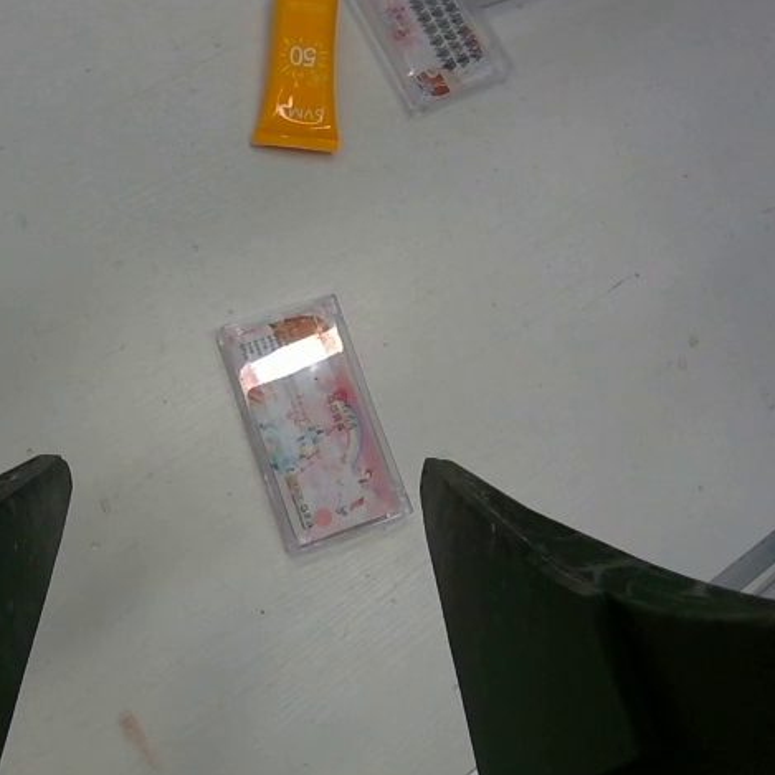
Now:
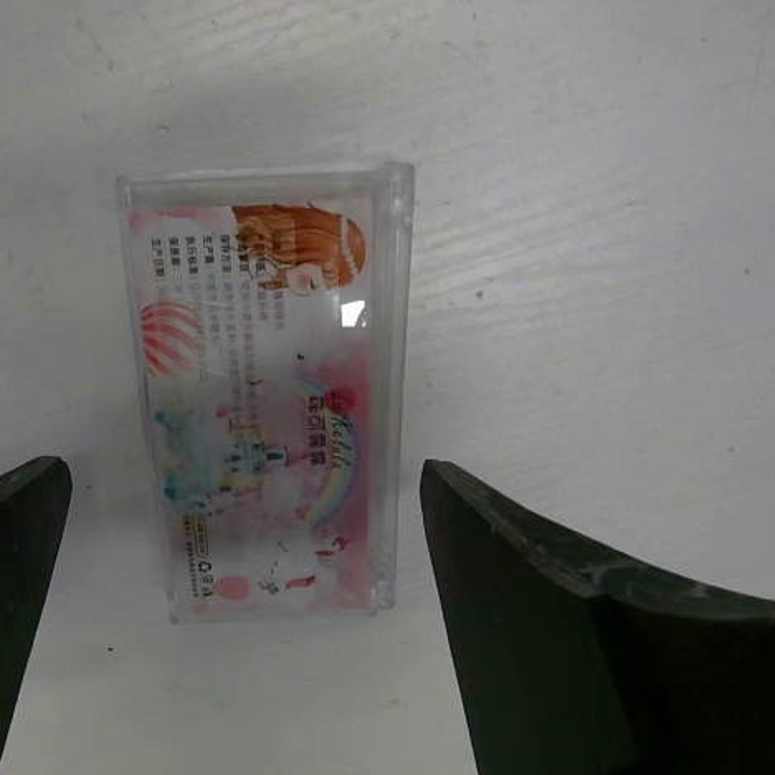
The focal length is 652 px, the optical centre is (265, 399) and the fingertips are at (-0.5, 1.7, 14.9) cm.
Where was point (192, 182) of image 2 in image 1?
[248, 319]
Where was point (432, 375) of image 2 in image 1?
[380, 385]
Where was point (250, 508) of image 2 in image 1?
[317, 464]
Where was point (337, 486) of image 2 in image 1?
[355, 439]
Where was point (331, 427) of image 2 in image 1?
[341, 409]
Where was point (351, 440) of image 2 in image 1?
[352, 413]
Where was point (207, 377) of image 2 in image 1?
[278, 400]
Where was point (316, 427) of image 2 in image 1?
[334, 411]
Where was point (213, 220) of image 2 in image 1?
[262, 331]
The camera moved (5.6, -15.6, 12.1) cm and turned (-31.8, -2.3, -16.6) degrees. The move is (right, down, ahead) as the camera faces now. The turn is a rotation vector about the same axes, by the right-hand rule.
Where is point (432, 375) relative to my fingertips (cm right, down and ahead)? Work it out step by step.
Match in image 1: (380, 385)
Lens distortion: small
Corrected for the turn = (380, 385) rotated by (31.8, 2.3, 16.6) degrees = (489, 28)
Disparity in y = 28 − 375 = -347 px
Pixels from centre = 28 − 399 = -371 px
Depth = (focal length × move down − pixels from centre × move ahead) ÷ disparity = (652 × (-15.6) − (-371) × 12.1) ÷ (-347) = (-10171.2 − (-4489.1)) ÷ (-347) = -5682.1 ÷ (-347) = 16.4 cm
Right of the camera = (x − centre x) × depth ÷ focal length = (432 − 265) × 16.4 ÷ 652 = 4.2 cm
Down from the camera = (y − centre y) × depth ÷ focal length = (375 − 399) × 16.4 ÷ 652 = -0.6 cm
From the fingertips = (right, down, depth) − fingertips = (4.2, -0.6, 16.4) − (-0.5, 1.7, 14.9) = (4.7, -2.3, 1.5) cm
If I closed now, would that point be between the fingertips? no
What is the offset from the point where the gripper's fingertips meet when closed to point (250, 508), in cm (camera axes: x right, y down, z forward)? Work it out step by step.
Match in image 1: (317, 464)
Lens distortion: small
Corrected for the turn = (317, 464) rotated by (31.8, 2.3, 16.6) degrees = (384, 104)
Disparity in y = 104 − 508 = -404 px
Pixels from centre = 104 − 399 = -295 px
Depth = (focal length × move down − pixels from centre × move ahead) ÷ disparity = (652 × (-15.6) − (-295) × 12.1) ÷ (-404) = (-10171.2 − (-3569.5)) ÷ (-404) = -6601.7 ÷ (-404) = 16.3 cm
Right of the camera = (x − centre x) × depth ÷ focal length = (250 − 265) × 16.3 ÷ 652 = -0.4 cm
Down from the camera = (y − centre y) × depth ÷ focal length = (508 − 399) × 16.3 ÷ 652 = 2.7 cm
From the fingertips = (right, down, depth) − fingertips = (-0.4, 2.7, 16.3) − (-0.5, 1.7, 14.9) = (0.1, 1.0, 1.4) cm
If I closed now, would that point be between the fingertips? maybe
